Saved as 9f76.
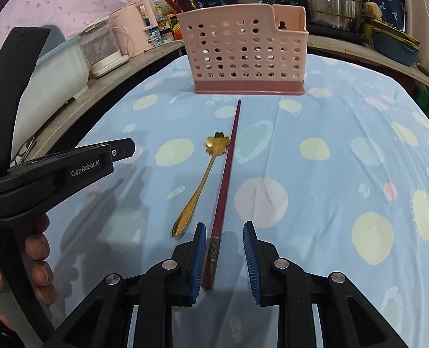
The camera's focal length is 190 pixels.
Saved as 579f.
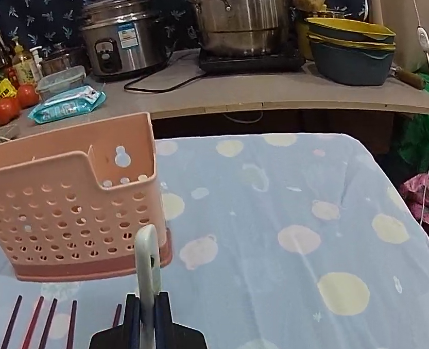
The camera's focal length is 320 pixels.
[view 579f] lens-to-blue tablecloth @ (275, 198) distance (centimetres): 41
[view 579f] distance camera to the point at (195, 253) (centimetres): 33
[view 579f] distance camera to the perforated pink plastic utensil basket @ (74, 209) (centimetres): 26
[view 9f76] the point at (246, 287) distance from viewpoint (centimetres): 11
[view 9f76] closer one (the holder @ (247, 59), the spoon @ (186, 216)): spoon
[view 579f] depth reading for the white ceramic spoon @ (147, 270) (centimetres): 12
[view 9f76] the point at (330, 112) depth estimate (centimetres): 22
